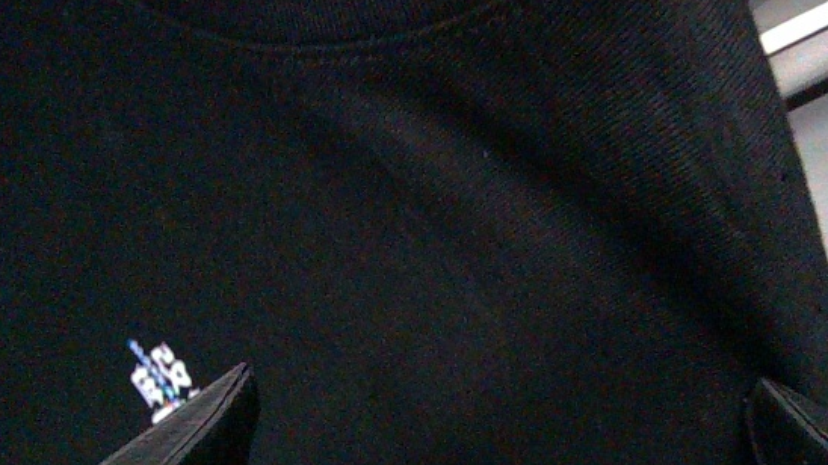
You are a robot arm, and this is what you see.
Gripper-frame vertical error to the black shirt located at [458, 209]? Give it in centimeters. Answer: 2.8 up
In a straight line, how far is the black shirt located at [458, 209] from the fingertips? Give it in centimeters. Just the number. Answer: 3.4
